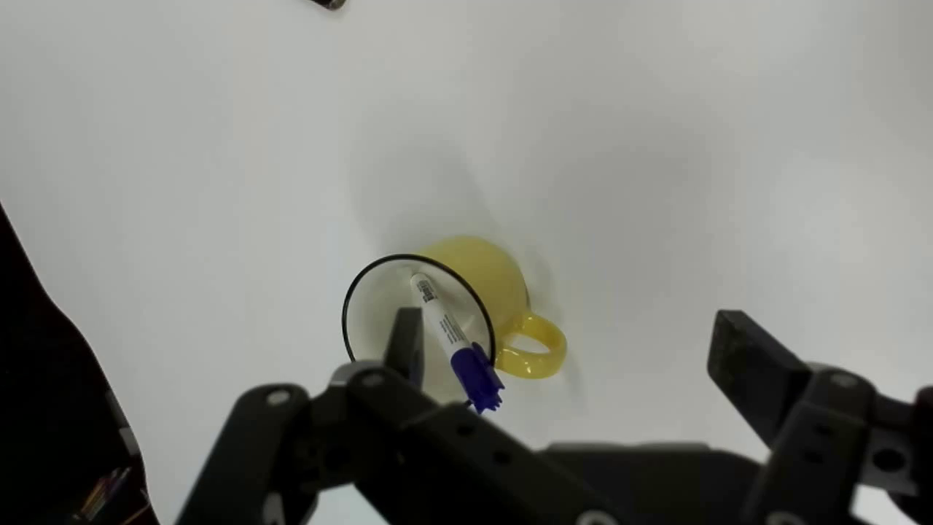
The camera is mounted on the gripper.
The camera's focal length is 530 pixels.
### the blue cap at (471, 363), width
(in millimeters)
19

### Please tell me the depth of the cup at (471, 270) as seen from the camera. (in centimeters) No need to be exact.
31

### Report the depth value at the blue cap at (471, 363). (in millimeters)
288

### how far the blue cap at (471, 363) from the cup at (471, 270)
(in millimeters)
53

